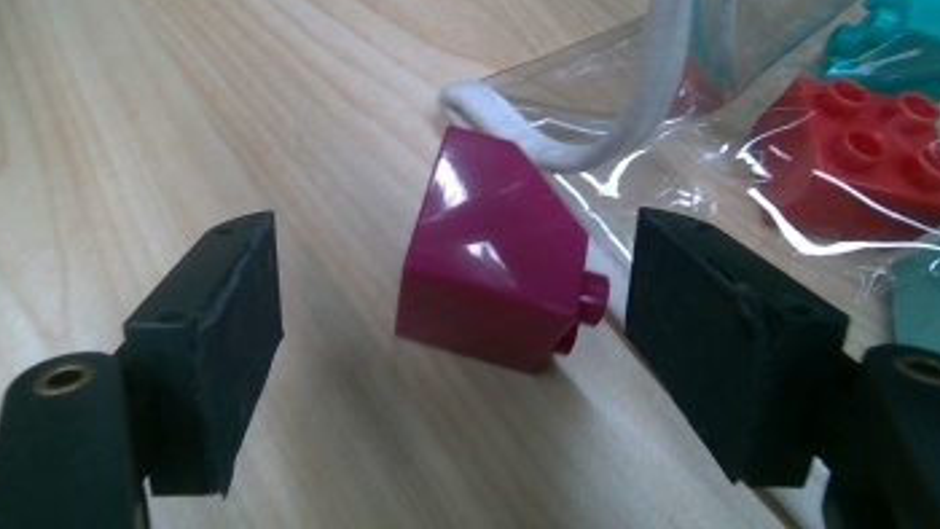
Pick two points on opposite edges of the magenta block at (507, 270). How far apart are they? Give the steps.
Actual span: about 3.7 cm
Edge pixels: (481, 358), (538, 173)
Span in pixels = sqrt((538 - 481)^2 + (358 - 173)^2) = 194 px
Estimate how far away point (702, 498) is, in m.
0.107
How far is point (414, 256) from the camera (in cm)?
9.4
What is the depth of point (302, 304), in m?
0.121
